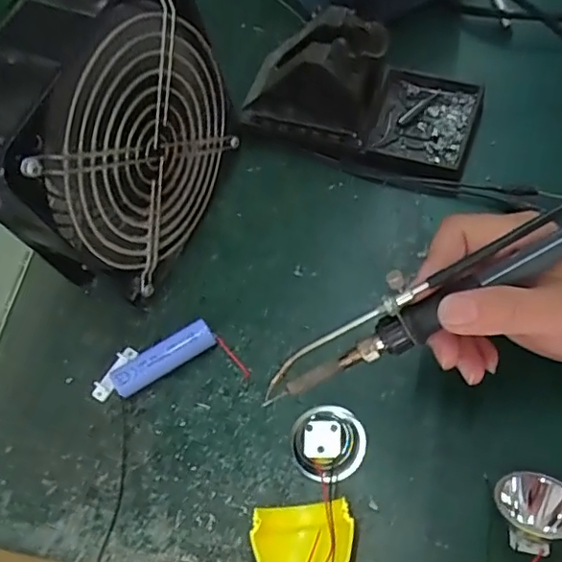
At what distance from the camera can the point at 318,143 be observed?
39.6 centimetres

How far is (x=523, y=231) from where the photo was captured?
0.25 metres

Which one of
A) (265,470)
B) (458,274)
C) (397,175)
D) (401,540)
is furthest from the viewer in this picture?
(397,175)

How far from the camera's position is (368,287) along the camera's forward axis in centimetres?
36.0

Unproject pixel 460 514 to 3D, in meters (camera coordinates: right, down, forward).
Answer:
(0.098, 0.127, 0.291)

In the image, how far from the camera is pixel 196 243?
39.2cm

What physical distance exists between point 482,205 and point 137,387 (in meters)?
0.24

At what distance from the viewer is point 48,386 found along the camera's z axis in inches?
14.15

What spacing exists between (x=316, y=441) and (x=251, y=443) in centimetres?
4.7

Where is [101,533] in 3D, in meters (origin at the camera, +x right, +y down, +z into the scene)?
(-0.100, 0.142, 0.318)

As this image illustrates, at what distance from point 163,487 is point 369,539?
0.12 meters

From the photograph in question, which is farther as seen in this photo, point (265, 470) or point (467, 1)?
point (467, 1)

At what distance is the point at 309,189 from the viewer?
39.3 centimetres

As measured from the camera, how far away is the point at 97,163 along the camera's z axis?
0.957ft

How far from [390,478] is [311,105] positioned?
235 mm

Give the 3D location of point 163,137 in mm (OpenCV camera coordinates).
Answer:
(-62, -76, 331)

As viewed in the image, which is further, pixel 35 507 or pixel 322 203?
pixel 322 203

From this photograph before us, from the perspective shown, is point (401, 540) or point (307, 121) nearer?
point (401, 540)

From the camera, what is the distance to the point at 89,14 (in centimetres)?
27.6

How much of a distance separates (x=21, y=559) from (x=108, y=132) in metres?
0.23

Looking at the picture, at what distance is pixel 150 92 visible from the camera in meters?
0.31

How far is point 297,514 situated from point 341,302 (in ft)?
0.43

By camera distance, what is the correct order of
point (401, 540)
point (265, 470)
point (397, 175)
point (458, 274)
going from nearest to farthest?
point (458, 274) → point (401, 540) → point (265, 470) → point (397, 175)
